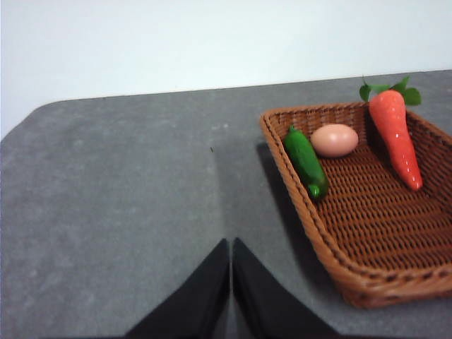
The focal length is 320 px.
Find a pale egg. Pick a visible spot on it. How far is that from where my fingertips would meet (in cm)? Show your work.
Where the fingertips would meet: pixel (233, 246), depth ≈ 12.3 cm
Pale egg: pixel (333, 140), depth ≈ 42.9 cm
Forward = object depth − fingertip depth = 42.9 − 12.3 = 30.6 cm
Right of the fingertips ≈ 13.6 cm
Down from the fingertips ≈ -6.9 cm
Total distance = √(forward² + right² + down²) = √(30.6² + 13.6² + (-6.9)²) = 34.2 cm
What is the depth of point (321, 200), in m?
0.368
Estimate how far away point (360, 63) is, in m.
0.759
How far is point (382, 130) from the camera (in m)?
0.420
